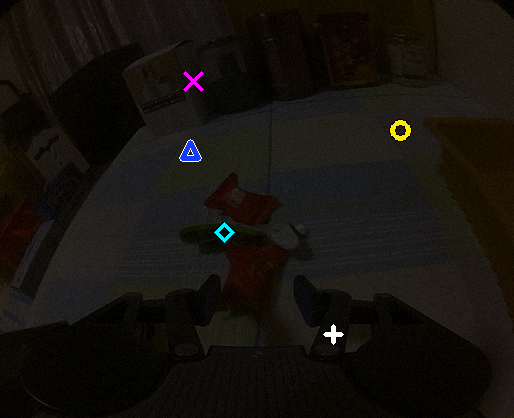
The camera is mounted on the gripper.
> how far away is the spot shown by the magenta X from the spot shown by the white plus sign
Approximately 50.0 centimetres.
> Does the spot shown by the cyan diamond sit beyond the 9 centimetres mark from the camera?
Yes.
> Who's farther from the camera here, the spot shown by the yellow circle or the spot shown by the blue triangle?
The spot shown by the blue triangle.
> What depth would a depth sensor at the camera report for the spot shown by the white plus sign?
Approximately 6.4 centimetres.
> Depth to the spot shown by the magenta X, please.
Approximately 41.8 centimetres.
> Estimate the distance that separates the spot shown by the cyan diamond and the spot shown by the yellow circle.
Approximately 28.6 centimetres.
